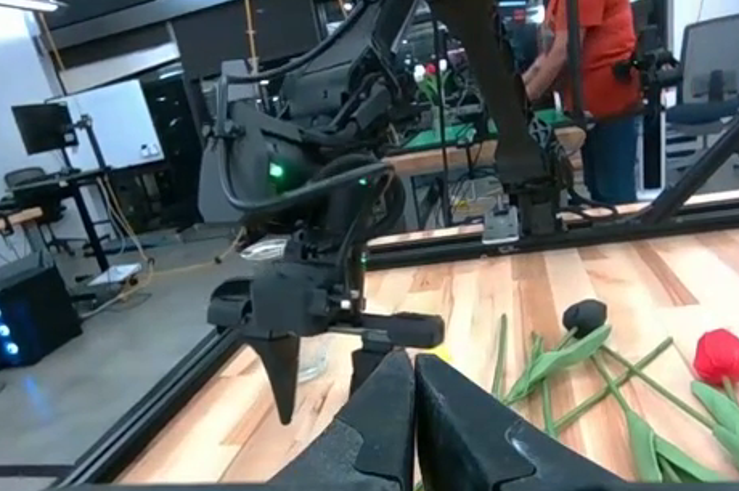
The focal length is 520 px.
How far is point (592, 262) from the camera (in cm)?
64.9
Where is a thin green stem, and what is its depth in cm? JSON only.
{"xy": [653, 382], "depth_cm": 39.1}
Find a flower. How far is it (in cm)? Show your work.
Location: (720, 357)
Edge pixels: (711, 331), (727, 379)
Size in pixels = sqrt((727 - 711)**2 + (379 - 331)**2) = 51 px
True size ~ 3.7 cm
Distance from the camera = focal length * true size / size in pixels = 520 * 3.7 / 51 = 37.7 cm
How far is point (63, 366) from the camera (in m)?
3.015
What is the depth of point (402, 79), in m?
0.393
